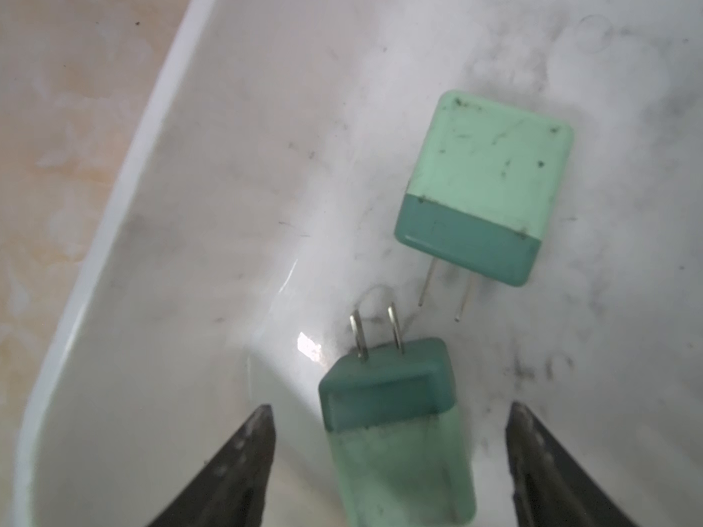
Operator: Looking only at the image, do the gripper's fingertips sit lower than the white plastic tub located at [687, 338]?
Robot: yes
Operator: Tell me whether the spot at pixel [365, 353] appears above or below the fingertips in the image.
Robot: above
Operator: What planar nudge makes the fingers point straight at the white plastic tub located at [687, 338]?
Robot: 9.5 centimetres to the right / 1.3 centimetres up
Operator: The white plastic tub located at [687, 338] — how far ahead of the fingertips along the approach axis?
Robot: 2.3 centimetres
